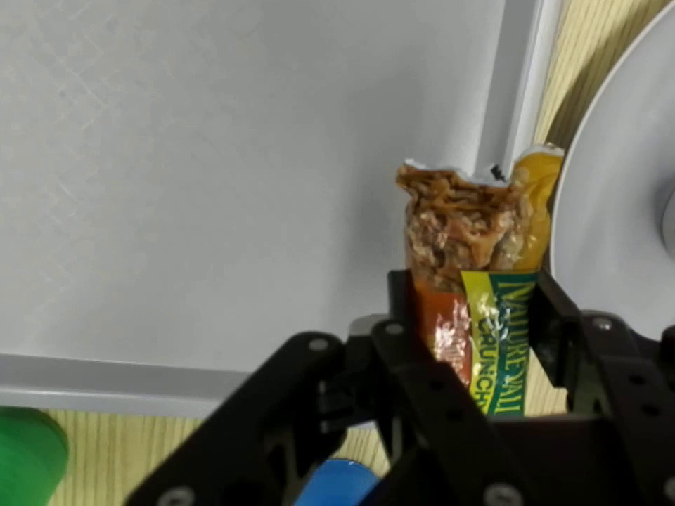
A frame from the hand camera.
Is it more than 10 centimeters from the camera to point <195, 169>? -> yes
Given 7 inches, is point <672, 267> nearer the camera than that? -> no
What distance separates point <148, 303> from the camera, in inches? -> 10.5 inches
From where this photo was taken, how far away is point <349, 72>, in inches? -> 9.0 inches
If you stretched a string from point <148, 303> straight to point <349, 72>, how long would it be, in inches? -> 5.9 inches
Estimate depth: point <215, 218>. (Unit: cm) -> 25.1 centimeters
